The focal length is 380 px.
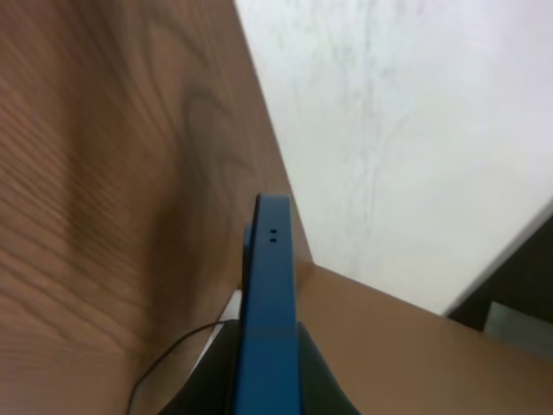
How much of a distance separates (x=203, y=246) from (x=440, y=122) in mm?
318

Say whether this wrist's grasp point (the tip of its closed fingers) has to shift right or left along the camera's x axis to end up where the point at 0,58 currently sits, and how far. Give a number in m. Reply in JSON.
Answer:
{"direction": "left", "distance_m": 0.155}

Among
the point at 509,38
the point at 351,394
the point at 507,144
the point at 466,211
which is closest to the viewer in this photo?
the point at 509,38

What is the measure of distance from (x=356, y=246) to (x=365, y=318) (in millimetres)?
285

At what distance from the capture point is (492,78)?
1.064 feet

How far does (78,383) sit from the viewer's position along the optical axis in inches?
14.37

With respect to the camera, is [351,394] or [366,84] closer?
[366,84]

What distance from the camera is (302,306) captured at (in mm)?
1051

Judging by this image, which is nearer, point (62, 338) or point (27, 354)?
point (27, 354)

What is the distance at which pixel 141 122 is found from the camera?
0.322m

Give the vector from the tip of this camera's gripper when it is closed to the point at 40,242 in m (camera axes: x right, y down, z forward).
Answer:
(-0.173, -0.008, 0.178)

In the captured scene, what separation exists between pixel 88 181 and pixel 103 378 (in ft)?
0.763

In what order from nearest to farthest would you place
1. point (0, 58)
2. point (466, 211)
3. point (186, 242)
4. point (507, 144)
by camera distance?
point (0, 58) → point (507, 144) → point (186, 242) → point (466, 211)

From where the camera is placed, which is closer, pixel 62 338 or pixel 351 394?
pixel 62 338

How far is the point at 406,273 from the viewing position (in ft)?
2.734

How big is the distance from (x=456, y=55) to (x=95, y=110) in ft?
0.979

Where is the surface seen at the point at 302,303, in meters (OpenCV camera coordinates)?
(0.072, 0.270, 1.054)

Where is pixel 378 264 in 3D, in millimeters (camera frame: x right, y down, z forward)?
(234, 131, 866)

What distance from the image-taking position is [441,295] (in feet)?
2.771

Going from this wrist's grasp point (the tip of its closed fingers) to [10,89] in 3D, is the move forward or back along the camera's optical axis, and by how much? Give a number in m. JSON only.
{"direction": "forward", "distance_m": 0.124}

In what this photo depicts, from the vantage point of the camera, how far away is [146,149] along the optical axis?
0.339m

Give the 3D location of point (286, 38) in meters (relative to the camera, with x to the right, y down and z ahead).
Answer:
(0.010, -0.177, 0.391)

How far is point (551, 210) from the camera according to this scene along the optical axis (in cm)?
43.5

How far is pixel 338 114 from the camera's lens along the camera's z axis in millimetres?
463

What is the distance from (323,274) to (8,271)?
0.901 meters

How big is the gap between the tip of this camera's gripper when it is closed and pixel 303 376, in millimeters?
32

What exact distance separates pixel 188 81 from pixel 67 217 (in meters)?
0.166
